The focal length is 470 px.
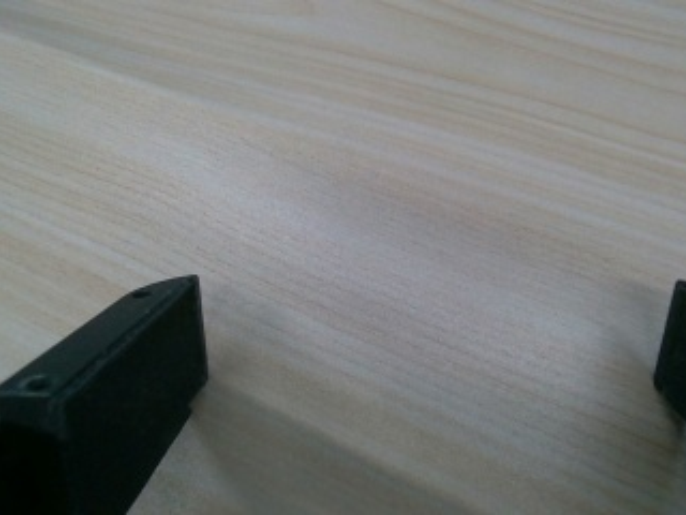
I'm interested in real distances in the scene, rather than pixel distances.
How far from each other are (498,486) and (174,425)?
6.0 centimetres

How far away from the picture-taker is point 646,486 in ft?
0.276

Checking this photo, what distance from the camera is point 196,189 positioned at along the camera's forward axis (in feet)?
0.400

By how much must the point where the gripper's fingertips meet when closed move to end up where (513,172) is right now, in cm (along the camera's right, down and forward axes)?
(2.5, -2.8, 0.5)

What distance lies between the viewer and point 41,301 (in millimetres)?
112

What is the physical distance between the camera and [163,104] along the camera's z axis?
13.5cm

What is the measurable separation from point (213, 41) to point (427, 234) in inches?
3.59

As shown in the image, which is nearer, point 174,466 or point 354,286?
point 174,466

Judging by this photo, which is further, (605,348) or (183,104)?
(183,104)

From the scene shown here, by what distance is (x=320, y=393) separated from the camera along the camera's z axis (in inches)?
3.84

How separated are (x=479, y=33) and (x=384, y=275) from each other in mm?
85

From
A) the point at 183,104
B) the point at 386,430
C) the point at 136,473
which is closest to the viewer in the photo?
the point at 136,473

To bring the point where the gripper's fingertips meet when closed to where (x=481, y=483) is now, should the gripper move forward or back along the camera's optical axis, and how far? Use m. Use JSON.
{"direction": "back", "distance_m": 0.024}

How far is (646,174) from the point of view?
113mm

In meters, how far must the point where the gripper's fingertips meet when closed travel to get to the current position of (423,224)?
0.015

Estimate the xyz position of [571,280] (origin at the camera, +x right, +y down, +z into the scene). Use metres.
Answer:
(0.053, 0.005, 0.103)

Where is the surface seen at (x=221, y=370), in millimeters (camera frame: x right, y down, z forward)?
(-25, 24, 102)

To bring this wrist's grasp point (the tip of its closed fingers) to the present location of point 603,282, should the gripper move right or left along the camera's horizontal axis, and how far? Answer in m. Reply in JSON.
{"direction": "right", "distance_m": 0.041}

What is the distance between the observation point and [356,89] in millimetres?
132

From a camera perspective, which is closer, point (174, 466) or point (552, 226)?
point (174, 466)

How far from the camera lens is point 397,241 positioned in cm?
11.1

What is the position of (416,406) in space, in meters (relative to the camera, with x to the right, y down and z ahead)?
(0.015, 0.031, 0.095)

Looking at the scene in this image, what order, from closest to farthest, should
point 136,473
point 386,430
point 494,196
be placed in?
1. point 136,473
2. point 386,430
3. point 494,196

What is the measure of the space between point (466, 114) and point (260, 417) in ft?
0.303

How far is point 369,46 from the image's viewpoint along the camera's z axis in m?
0.139

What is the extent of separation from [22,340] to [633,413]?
0.132 metres

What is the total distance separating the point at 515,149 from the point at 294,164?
0.058 metres
